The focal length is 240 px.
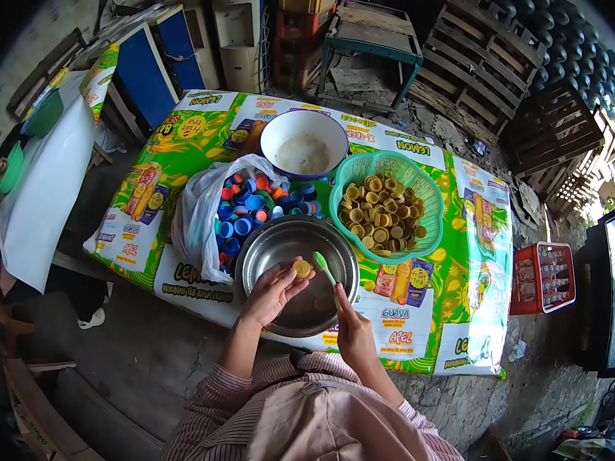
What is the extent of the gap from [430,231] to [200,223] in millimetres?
493

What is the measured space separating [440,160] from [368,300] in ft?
1.608

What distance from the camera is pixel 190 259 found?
44.1 cm

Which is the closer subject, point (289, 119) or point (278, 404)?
point (278, 404)

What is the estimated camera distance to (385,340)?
0.462 m

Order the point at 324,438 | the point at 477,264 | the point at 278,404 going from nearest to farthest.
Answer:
the point at 324,438 < the point at 278,404 < the point at 477,264

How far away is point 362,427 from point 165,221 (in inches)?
23.41

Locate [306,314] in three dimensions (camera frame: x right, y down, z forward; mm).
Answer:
(-3, 165, 448)

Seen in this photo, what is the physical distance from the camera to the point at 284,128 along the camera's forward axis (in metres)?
0.586

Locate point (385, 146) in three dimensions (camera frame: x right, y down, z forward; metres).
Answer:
(0.222, -0.244, 0.628)

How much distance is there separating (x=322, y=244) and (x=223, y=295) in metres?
0.241

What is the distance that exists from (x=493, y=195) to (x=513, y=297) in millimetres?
438

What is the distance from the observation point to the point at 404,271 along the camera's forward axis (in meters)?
0.515

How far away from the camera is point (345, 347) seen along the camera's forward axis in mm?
331

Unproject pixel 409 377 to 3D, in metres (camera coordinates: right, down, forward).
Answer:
(0.595, 0.858, 1.097)

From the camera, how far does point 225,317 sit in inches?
18.29

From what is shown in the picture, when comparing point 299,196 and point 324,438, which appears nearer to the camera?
point 324,438

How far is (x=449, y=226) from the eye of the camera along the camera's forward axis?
0.563 meters

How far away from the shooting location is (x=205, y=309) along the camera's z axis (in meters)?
0.463

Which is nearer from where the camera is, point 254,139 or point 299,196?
point 299,196

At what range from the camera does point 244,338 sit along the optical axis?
32.0 centimetres

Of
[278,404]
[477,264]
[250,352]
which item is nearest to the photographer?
[278,404]

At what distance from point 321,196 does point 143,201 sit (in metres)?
0.491
